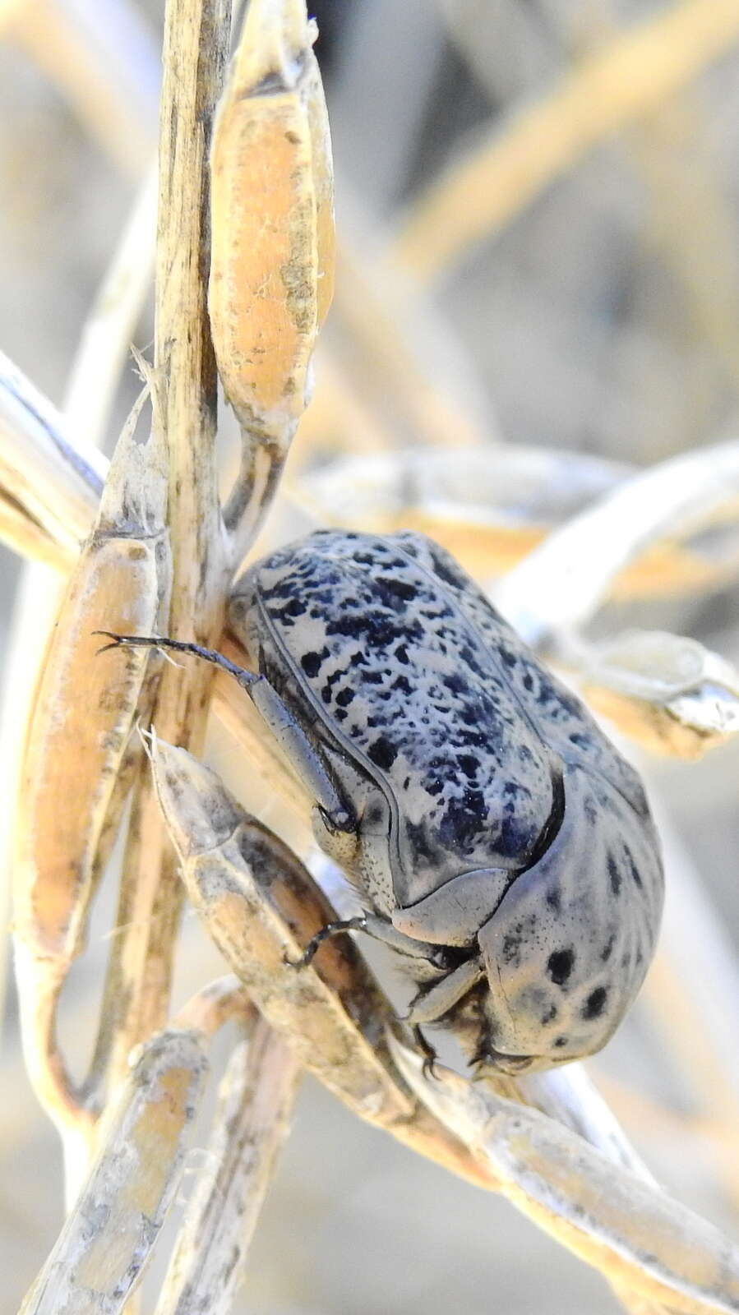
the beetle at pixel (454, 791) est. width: 0.5 inches
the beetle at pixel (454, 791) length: 0.8 inches
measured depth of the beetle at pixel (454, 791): 2.1 inches
